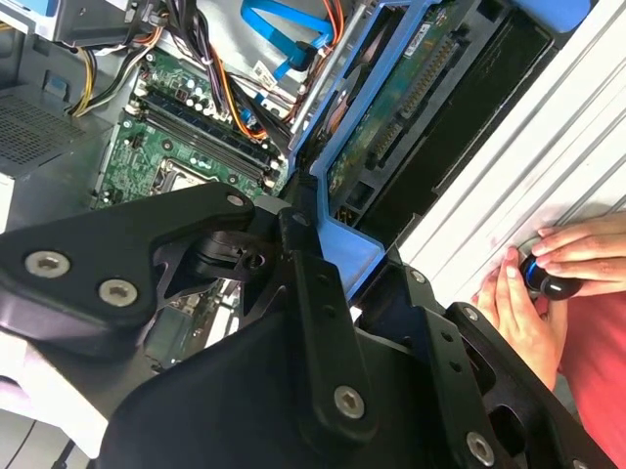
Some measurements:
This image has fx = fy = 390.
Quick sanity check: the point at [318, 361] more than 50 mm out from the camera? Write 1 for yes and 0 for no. 1
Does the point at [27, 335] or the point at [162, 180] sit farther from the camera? point at [162, 180]
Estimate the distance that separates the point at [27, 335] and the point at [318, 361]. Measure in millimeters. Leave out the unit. 50
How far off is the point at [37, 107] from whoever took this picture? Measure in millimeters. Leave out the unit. 360
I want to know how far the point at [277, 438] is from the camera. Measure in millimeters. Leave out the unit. 62
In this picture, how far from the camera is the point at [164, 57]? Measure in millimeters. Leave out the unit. 365
